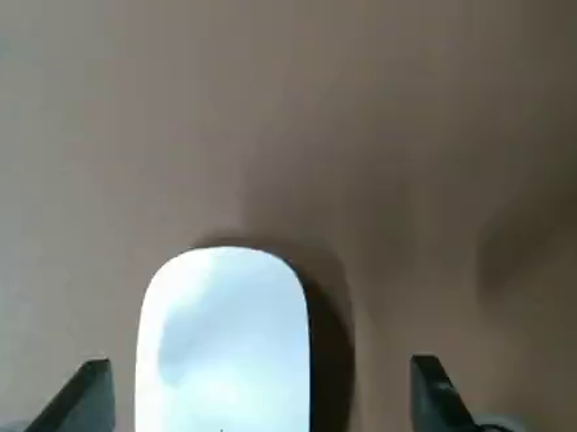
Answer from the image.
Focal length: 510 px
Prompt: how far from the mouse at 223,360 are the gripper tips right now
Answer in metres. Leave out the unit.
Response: 0.016

